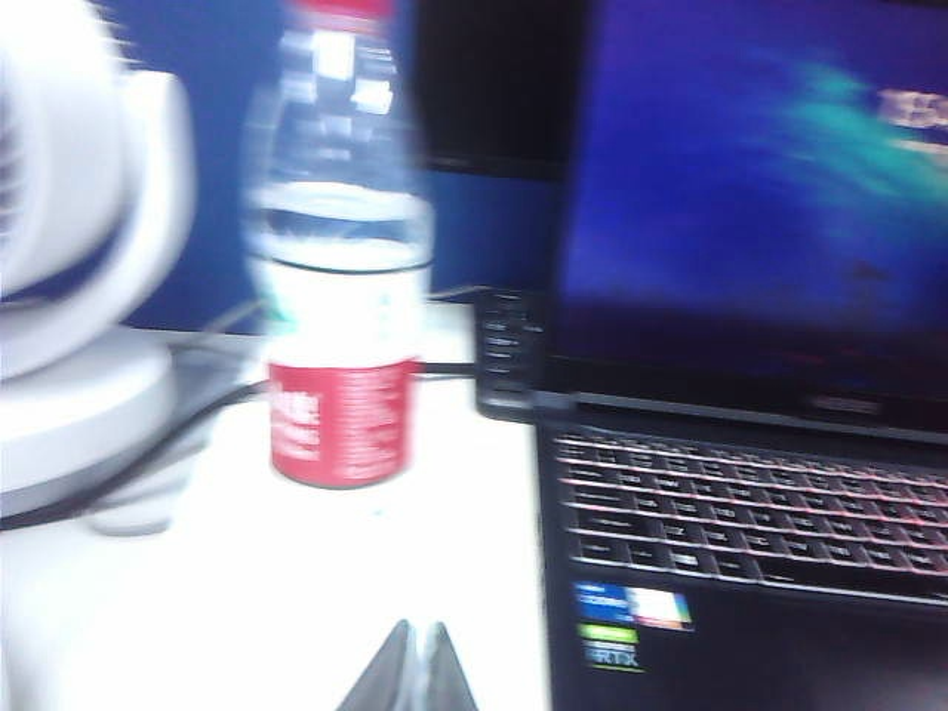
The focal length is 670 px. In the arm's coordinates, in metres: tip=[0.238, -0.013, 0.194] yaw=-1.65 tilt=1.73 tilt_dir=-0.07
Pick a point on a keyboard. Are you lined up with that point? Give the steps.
Keyboard: at (751, 517)
Spot straight below the gripper: below the picture
Offset right in the picture ≈ 0.139 m
Offset up in the picture ≈ 0.197 m
Picture right, in the arm's axes = (cos(yaw), sin(yaw)) = (cos(-1.65), sin(-1.65)) = (-0.079, -0.997)
Picture up, in the arm's axes = (-sin(yaw), cos(yaw)) = (0.997, -0.079)
Move = offset right × picture right + offset up × picture up = 0.139 × (-0.079, -0.997) + 0.197 × (0.997, -0.079) = (0.185, -0.154) m
Goal = tip + move = (0.238, -0.013) + (0.185, -0.154) = (0.423, -0.167) m
Length of the move = √(0.185² + (-0.154)²) = 0.241 m
Lined up (within 0.02 m)? 0.241 ≥ 0.02, so no
